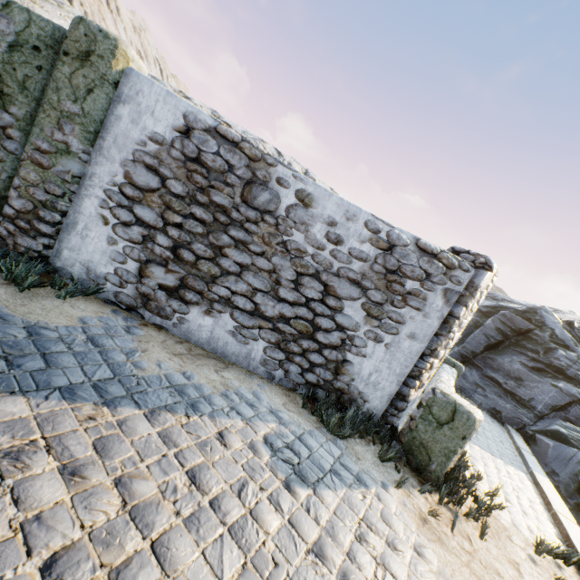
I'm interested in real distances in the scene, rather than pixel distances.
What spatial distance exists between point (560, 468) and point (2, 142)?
13984mm

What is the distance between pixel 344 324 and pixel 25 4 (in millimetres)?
10062

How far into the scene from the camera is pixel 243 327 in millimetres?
4359

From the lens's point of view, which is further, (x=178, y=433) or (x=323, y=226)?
(x=323, y=226)

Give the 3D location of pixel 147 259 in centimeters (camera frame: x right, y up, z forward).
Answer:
(-204, 43, 414)

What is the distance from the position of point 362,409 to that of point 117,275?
4247 millimetres

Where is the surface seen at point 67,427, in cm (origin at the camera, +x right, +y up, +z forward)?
(-170, -105, 222)

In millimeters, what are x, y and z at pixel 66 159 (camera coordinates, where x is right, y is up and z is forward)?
(-2884, 1691, 3744)

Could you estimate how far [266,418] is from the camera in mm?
3588

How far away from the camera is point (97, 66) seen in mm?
3561

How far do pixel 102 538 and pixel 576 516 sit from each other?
1171 centimetres

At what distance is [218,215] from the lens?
4.07 meters

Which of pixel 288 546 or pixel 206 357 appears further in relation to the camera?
pixel 206 357

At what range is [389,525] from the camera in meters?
2.96

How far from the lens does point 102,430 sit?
7.68 feet

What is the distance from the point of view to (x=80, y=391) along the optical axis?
8.43ft

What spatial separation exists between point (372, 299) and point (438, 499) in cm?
274

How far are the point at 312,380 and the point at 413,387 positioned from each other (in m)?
1.60

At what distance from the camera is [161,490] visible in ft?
7.00

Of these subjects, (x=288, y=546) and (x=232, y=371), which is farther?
(x=232, y=371)

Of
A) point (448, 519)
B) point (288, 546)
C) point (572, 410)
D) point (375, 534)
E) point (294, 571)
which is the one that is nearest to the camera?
point (294, 571)

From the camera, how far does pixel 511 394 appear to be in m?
10.6

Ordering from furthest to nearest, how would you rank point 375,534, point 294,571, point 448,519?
1. point 448,519
2. point 375,534
3. point 294,571
